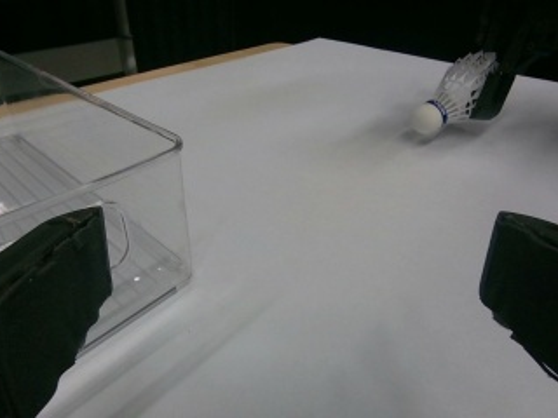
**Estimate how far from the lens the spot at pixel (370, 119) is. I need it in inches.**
roughly 15.5 inches

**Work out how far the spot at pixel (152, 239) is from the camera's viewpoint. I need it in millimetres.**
roughly 161 millimetres

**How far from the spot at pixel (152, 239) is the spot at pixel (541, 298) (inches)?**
roughly 5.4 inches

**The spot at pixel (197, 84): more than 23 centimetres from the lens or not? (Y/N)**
Y

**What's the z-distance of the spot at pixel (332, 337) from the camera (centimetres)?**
roughly 17.5 centimetres

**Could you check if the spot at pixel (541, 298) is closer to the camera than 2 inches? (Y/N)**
N

